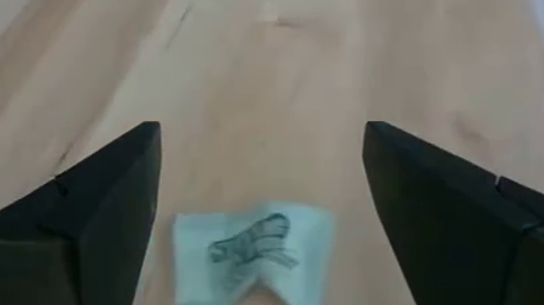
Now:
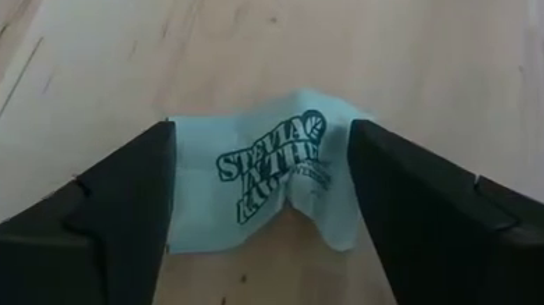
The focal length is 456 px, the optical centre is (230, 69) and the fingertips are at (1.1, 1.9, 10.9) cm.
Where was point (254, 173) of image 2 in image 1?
[236, 257]
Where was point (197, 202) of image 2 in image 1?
[193, 276]
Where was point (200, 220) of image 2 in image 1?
[195, 290]
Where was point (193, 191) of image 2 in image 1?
[190, 268]
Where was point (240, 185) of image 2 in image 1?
[226, 266]
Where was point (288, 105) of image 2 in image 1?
[261, 210]
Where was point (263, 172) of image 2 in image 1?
[243, 256]
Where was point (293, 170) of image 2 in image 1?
[264, 256]
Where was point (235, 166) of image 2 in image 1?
[222, 251]
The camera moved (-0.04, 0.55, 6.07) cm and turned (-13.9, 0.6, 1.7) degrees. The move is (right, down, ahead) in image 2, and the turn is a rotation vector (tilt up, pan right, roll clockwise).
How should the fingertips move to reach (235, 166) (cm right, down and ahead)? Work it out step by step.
In image 1: (222, 251)
Lens distortion: too large to triangulate
Depth ≈ 10.2 cm
Right of the camera = (x - centre x) · depth / focal length = (235 - 230) · 10.2 / 456 = 0.1 cm
Down from the camera = (y - centre y) · depth / focal length = (166 - 69) · 10.2 / 456 = 2.2 cm
From the fingertips = (right, down, depth) - fingertips = (0.1, 2.2, 10.2) - (1.1, 1.9, 10.9) = (-1.0, 0.3, -0.7) cm
Between the fingers? yes
